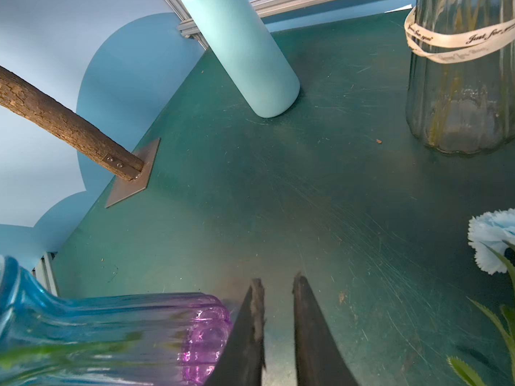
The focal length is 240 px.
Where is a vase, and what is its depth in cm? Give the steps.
Pixel: (228, 21)
Edges: (218, 58), (266, 27)
Size in pixels = √((266 − 218)² + (58 − 27)²) = 57 px
Real size ≈ 8.2 cm
Depth = focal length × real size ÷ size in pixels = 240 × 8.2 ÷ 57 = 34.5 cm
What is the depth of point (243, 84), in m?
0.396
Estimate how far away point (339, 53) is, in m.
0.463
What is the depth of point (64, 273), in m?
0.544
